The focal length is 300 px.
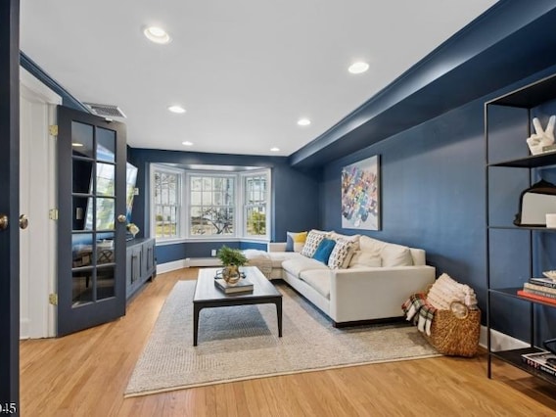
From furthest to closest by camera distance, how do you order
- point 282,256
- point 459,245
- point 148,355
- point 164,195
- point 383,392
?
point 164,195
point 282,256
point 459,245
point 148,355
point 383,392

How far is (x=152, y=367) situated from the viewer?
214 centimetres

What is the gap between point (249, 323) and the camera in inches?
118

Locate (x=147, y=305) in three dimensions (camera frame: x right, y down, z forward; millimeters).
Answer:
(-1613, 1200, 3647)

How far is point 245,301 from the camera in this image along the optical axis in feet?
8.47

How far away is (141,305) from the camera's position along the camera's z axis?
365 cm

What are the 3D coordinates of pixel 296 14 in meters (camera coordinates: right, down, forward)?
(0.11, -1.17, 1.79)

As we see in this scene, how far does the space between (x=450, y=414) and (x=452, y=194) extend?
1922 mm

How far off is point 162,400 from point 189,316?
1.45 meters

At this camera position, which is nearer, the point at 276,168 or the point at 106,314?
the point at 106,314

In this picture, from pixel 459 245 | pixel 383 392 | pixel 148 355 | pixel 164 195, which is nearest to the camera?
pixel 383 392

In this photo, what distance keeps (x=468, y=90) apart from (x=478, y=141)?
0.47m

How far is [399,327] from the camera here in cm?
292

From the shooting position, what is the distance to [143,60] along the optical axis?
2.31 metres

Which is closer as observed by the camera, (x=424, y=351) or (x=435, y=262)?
(x=424, y=351)

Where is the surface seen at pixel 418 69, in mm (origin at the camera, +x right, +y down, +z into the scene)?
(1127, -1113, 2388)

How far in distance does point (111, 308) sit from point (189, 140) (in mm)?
2801

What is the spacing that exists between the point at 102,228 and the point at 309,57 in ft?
8.44

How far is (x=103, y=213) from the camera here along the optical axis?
305 cm

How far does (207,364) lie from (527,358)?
2147 millimetres

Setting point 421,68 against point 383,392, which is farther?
point 421,68

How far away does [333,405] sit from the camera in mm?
1761

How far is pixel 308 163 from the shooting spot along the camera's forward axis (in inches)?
230
